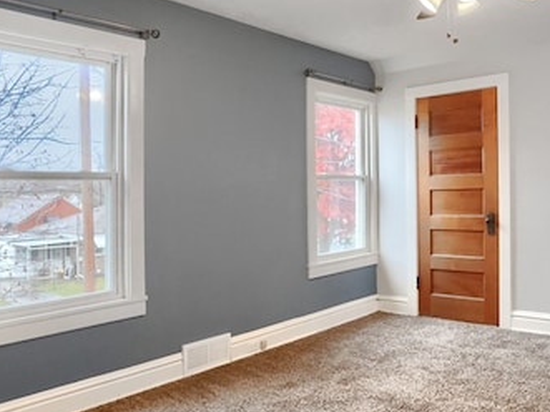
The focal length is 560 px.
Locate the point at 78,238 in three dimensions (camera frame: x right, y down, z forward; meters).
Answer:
(-1.09, 0.18, 3.21)

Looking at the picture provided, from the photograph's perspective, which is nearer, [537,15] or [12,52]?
[12,52]

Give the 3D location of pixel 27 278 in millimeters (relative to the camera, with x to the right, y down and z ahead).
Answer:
(-1272, 371, 2989)

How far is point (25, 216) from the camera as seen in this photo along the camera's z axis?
2971mm

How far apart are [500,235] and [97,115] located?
3272mm

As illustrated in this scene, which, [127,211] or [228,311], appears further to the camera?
[228,311]

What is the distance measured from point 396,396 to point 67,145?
2.31m

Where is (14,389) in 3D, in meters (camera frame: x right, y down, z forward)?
(-1.28, 0.90, 2.87)

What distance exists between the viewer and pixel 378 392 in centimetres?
320

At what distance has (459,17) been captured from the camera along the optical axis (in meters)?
3.76

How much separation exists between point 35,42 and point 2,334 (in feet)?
4.85

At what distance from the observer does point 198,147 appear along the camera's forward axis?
3.68 metres

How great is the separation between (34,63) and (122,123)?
55 cm

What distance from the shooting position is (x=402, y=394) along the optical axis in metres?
3.17

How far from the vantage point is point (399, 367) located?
3635 mm

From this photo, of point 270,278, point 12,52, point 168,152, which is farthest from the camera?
point 270,278

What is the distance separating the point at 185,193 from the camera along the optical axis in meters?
3.61

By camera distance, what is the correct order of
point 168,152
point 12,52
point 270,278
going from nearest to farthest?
point 12,52, point 168,152, point 270,278

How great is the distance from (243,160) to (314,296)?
1.37m

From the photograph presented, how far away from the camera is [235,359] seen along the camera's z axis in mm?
3891

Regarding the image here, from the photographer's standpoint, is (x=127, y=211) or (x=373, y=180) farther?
(x=373, y=180)

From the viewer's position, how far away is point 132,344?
3348mm

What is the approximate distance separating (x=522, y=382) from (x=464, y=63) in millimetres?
2726
